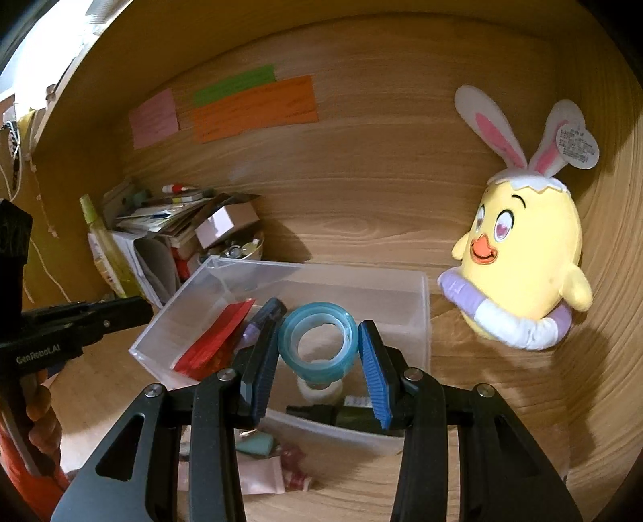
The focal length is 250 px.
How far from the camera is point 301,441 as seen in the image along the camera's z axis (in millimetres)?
181

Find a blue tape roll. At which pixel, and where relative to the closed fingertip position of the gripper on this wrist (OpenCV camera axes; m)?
(318, 340), offset (0.001, 0.047, 0.144)

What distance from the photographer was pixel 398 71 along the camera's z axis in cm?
20.9

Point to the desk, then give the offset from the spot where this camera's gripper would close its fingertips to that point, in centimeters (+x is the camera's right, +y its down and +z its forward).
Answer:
(499, 371), offset (19.2, 7.4, 6.4)

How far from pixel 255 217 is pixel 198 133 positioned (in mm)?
175

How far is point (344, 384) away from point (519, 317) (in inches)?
6.90

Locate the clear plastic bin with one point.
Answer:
(426, 305)

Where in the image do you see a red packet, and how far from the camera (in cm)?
(213, 341), 24.7 cm

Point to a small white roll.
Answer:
(320, 388)

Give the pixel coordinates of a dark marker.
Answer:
(263, 317)

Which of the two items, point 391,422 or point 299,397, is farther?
point 299,397

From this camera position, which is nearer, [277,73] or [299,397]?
[299,397]

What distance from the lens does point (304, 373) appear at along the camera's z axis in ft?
0.354

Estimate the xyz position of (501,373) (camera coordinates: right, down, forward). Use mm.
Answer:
(194, 112, 191)

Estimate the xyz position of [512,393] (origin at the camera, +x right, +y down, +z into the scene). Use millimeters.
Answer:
(198, 127, 168)

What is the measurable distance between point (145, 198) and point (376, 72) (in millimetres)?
480

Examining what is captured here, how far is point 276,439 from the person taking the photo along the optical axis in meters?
0.182

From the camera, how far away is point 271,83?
256 mm

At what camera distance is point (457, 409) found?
60 mm

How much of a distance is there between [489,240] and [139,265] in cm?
42.5

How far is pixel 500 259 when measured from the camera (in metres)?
0.176

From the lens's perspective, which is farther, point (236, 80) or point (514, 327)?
point (236, 80)

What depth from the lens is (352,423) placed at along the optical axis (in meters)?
0.154
